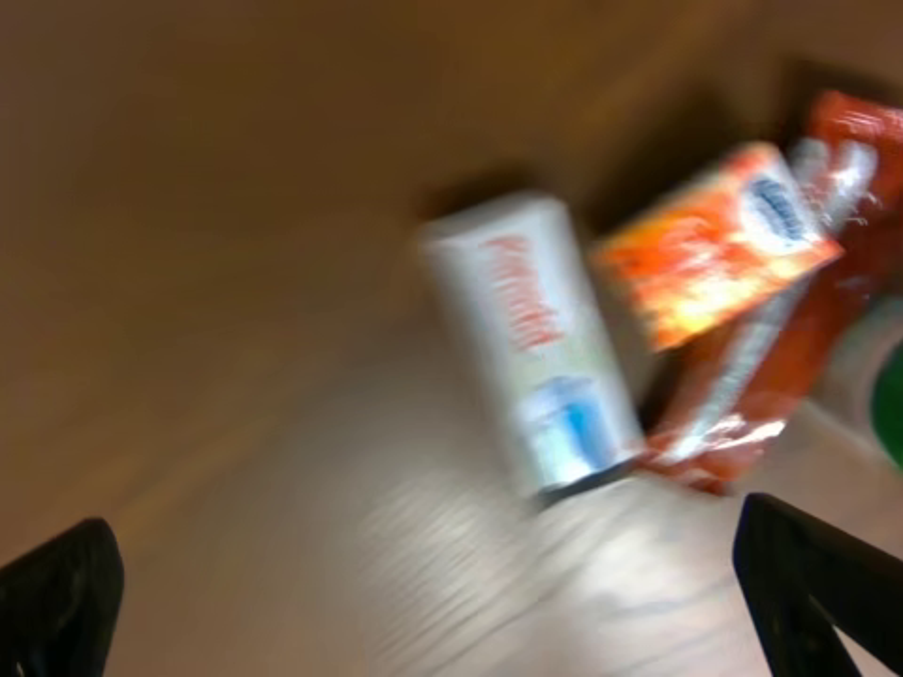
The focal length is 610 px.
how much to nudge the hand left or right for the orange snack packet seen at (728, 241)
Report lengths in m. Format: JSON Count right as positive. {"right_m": 0.111}
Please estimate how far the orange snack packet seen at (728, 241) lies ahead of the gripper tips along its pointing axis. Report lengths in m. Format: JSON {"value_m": 0.138}
